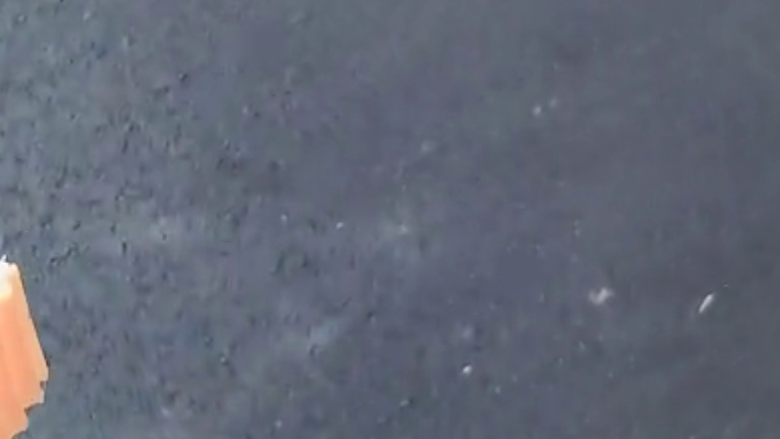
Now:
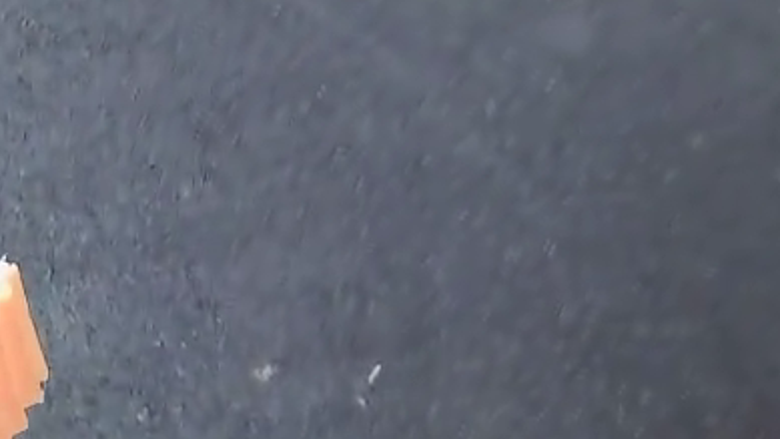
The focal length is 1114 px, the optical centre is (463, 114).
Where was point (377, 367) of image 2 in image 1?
[711, 296]
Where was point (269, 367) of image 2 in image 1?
[605, 291]
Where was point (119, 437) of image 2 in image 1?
[440, 355]
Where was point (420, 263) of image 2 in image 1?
[756, 198]
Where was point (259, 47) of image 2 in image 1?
out of view
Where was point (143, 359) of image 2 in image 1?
[475, 273]
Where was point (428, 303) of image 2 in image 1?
[761, 237]
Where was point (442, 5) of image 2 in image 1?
out of view
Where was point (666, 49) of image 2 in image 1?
out of view
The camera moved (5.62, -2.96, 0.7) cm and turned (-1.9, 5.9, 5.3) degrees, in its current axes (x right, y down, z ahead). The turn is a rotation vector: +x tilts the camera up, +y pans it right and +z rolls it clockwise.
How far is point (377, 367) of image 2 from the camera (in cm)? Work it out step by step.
In image 1: (711, 296)
Lens distortion: too large to triangulate
Estimated depth ≈ 25.8 cm
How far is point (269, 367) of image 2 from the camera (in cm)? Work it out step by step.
In image 1: (605, 291)
Lens distortion: too large to triangulate
Estimated depth ≈ 25.5 cm
